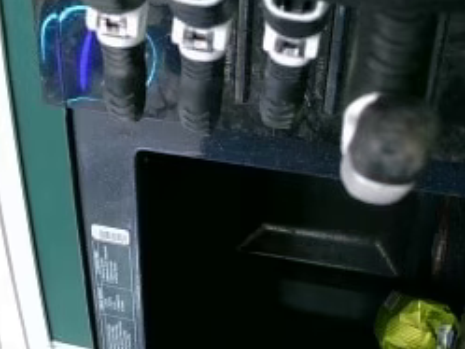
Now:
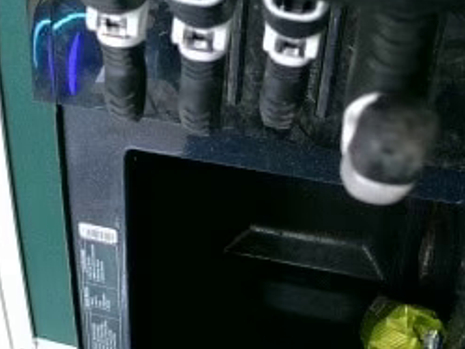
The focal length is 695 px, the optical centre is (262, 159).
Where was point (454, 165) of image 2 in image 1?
[463, 158]
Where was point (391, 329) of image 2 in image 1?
[404, 324]
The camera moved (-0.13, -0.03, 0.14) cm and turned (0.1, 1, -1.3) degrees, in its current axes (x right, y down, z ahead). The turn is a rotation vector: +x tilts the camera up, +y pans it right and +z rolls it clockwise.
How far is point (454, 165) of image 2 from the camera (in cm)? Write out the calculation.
In image 1: (463, 158)
Lens distortion: small
Corrected for the turn = (463, 158) rotated by (-0.1, -1, 1.3) degrees = (450, 164)
Disparity in x = 450 − 454 = -4 px, too small to triangulate
Depth ≈ 25.3 cm
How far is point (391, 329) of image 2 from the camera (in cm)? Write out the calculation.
In image 1: (404, 324)
Lens distortion: small
Corrected for the turn = (404, 324) rotated by (-0.1, -1, 1.3) degrees = (388, 328)
Disparity in x = 388 − 391 = -3 px, too small to triangulate
Depth ≈ 42.6 cm
